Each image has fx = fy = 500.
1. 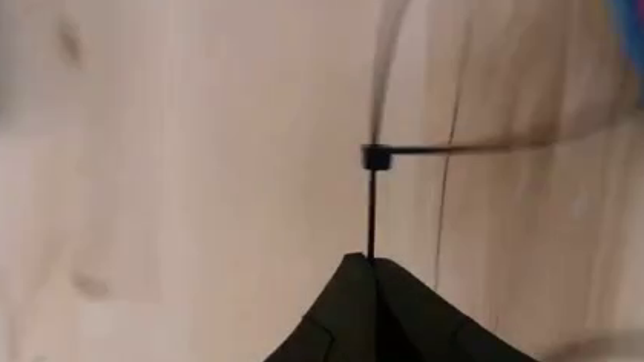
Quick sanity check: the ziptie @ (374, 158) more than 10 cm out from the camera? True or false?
true
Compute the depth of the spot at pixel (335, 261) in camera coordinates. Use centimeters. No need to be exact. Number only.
18
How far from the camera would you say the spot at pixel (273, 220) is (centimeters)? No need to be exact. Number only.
18
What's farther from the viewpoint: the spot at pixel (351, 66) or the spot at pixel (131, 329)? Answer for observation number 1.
spot at pixel (131, 329)
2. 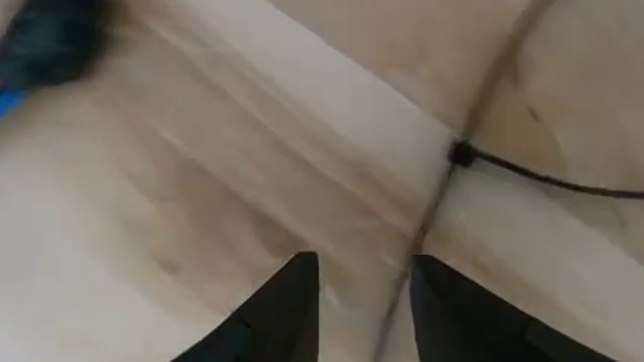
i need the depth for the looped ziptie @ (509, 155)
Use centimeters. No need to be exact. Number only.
11
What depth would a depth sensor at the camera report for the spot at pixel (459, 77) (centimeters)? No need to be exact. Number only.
11
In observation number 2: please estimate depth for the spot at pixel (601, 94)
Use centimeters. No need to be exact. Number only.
10
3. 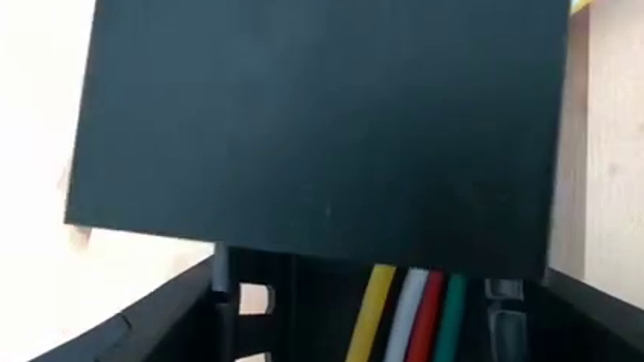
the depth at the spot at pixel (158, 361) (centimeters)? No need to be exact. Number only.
6
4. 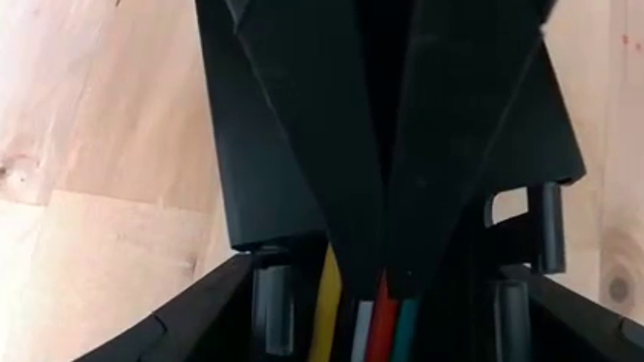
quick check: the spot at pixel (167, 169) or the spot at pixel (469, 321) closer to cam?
spot at pixel (469, 321)
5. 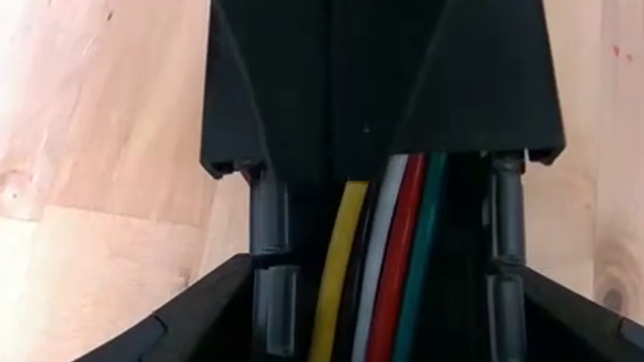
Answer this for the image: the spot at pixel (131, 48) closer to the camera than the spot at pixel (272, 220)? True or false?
false
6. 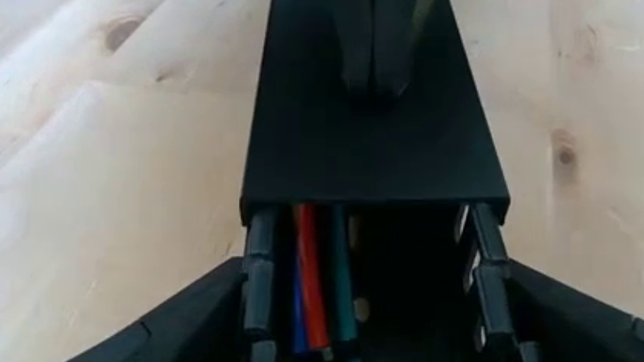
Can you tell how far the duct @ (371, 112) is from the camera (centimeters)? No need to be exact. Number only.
12
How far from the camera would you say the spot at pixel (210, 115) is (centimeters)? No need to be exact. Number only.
18
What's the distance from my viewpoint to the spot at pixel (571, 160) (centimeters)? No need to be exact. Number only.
16
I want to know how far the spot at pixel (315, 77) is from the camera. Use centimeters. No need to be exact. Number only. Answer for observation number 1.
17
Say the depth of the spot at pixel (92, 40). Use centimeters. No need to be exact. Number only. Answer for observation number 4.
14
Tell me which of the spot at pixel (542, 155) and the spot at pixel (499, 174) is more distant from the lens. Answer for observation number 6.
spot at pixel (542, 155)
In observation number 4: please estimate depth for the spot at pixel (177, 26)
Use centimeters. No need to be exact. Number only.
14
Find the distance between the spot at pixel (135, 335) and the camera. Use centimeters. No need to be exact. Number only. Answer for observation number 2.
14
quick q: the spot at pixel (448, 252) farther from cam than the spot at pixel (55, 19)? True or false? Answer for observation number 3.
false
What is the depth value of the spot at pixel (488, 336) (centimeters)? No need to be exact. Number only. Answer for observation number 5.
8
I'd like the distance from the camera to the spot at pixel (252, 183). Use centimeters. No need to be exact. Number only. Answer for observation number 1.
18
